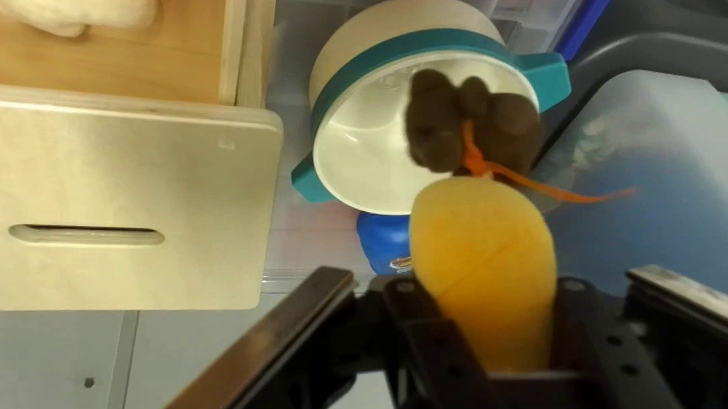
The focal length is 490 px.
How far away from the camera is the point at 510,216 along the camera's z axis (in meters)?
0.138

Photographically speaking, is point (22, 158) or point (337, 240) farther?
point (337, 240)

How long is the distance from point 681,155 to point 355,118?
222mm

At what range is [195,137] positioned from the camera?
17.4 cm

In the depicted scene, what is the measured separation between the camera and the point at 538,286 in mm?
124

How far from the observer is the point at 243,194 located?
7.93 inches

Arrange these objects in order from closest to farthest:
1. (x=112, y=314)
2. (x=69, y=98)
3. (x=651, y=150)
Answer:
(x=69, y=98)
(x=651, y=150)
(x=112, y=314)

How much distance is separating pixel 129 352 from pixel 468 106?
121.6 centimetres

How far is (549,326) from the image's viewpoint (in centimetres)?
10.2

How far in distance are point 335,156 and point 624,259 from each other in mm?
233

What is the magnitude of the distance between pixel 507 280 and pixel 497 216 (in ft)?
0.069

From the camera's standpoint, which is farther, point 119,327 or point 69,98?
point 119,327

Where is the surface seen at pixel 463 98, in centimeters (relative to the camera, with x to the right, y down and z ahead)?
(4.1, -4.4, 20.2)

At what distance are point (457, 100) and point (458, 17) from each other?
62 millimetres

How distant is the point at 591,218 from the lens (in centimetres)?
39.4

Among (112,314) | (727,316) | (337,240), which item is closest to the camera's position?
(727,316)

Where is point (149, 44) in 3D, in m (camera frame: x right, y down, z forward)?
(-0.107, -0.080, 0.250)

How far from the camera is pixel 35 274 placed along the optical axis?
23.3 centimetres

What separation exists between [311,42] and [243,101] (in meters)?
0.108

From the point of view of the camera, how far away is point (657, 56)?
37.4 centimetres

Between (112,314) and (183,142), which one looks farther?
(112,314)

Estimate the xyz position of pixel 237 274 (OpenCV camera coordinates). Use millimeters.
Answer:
(-65, 36, 254)

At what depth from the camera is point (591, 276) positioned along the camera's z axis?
388mm
